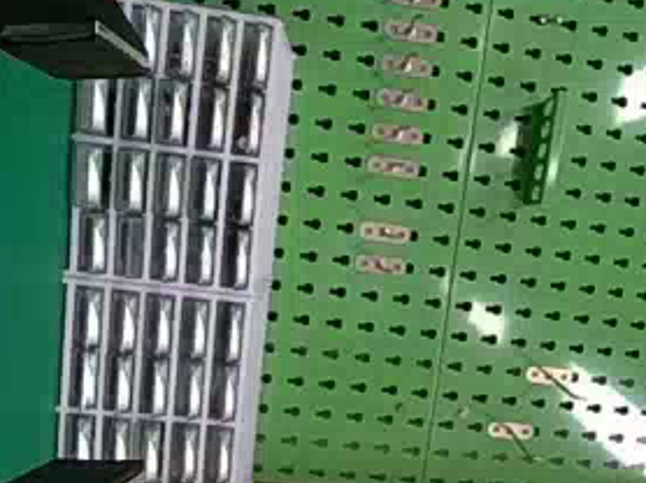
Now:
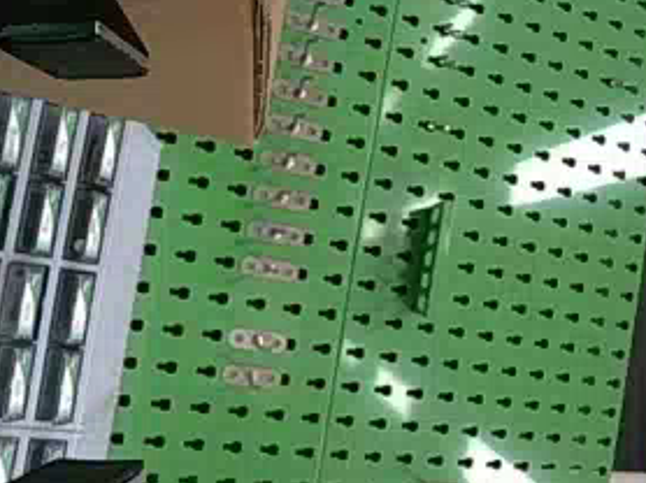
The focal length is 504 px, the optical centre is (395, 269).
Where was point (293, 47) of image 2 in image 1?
out of view
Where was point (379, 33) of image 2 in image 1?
out of view
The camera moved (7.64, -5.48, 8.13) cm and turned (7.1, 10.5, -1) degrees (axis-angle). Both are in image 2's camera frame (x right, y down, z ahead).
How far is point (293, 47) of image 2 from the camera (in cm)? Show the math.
Same point in image 1: out of view, so can't triangulate
Estimated depth: about 69.1 cm
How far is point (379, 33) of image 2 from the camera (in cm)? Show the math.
Same point in image 1: out of view, so can't triangulate
Estimated depth: about 72.3 cm
